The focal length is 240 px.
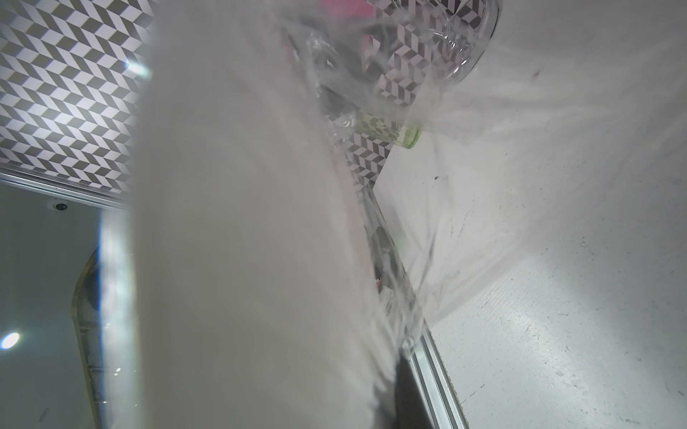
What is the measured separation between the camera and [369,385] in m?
0.069

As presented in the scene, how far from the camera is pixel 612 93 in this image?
0.682 ft

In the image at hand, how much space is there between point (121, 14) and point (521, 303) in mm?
726

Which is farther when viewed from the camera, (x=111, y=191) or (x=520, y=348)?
(x=111, y=191)

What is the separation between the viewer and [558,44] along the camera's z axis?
0.263 m

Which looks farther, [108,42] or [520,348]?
[108,42]

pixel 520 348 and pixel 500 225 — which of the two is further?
pixel 500 225

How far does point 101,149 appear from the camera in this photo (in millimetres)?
537

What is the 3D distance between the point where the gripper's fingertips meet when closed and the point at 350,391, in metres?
0.027

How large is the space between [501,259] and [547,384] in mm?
106

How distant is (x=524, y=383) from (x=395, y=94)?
0.489m

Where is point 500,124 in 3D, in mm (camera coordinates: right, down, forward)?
(188, -111, 302)

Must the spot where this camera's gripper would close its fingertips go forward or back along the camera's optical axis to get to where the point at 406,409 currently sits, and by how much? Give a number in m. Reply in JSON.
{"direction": "back", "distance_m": 0.033}

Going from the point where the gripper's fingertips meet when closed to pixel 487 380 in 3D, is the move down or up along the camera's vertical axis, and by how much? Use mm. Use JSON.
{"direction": "down", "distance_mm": 98}

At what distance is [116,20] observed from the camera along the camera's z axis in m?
0.426

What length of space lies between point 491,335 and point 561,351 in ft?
0.195

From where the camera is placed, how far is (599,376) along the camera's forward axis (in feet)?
0.563

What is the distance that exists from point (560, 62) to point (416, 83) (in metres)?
0.271

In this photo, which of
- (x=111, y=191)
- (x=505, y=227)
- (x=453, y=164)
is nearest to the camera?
(x=505, y=227)

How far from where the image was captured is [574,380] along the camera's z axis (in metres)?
0.183

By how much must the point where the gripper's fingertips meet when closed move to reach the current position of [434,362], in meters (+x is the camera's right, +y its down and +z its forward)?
(0.099, 0.115, 0.205)

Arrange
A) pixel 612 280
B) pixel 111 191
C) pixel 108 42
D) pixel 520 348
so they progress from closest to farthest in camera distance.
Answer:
pixel 612 280 → pixel 520 348 → pixel 108 42 → pixel 111 191

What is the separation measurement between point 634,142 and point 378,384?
0.264 m

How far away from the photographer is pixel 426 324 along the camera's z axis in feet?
1.067

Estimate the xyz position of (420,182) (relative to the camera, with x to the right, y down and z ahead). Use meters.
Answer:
(0.121, -0.060, 0.416)

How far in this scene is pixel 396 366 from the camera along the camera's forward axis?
3.13 inches

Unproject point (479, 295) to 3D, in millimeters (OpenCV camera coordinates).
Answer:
(144, 79, 269)
